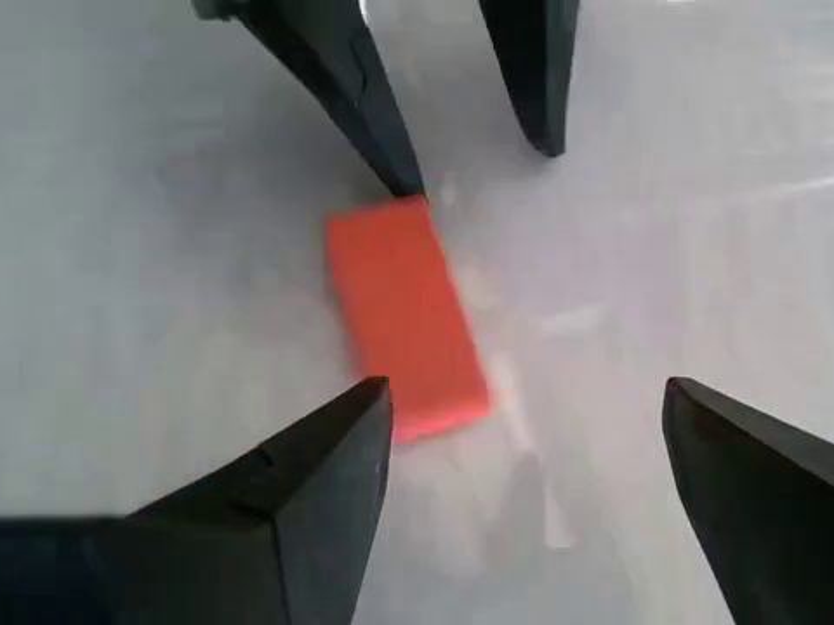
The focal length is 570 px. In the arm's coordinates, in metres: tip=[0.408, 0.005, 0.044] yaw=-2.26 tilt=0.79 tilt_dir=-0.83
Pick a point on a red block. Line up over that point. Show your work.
Red block: at (407, 341)
Going straight down, the gripper lands at: (484, 451)
Error right in the picture ≈ -0.022 m
Error up in the picture ≈ 0.026 m
Picture right, in the arm's axes = (cos(yaw), sin(yaw)) = (cos(-2.26), sin(-2.26)) = (-0.636, -0.772)
Picture up, in the arm's axes = (-sin(yaw), cos(yaw)) = (0.772, -0.636)
Move = error right · picture right + error up · picture up = -0.022 · (-0.636, -0.772) + 0.026 · (0.772, -0.636) = (0.034, 0.000) m
Target = tip + move = (0.408, 0.005) + (0.034, 0.000) = (0.442, 0.005) m
Length of the move = √(0.034² + 0.000²) = 0.034 m
Lined up already (within 0.02 m)? 0.034 ≥ 0.02, so no
